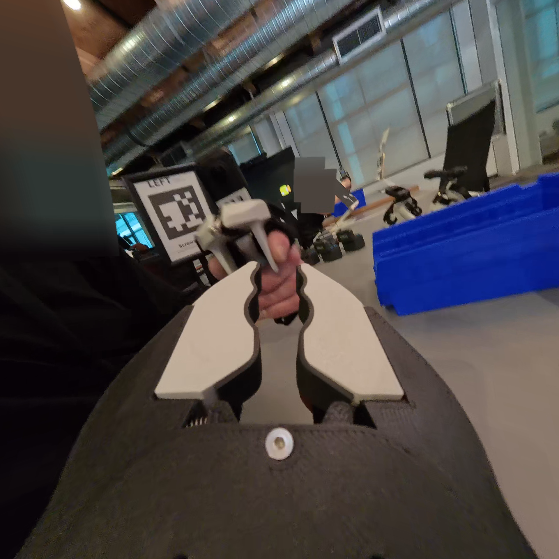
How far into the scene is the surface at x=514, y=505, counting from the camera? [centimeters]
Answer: 14.2
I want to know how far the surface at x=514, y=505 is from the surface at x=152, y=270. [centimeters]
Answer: 171.3
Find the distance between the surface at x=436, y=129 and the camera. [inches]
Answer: 167.2
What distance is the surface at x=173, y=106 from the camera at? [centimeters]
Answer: 314.3
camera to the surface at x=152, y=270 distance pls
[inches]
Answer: 60.5
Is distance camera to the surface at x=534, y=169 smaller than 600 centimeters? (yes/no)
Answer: yes
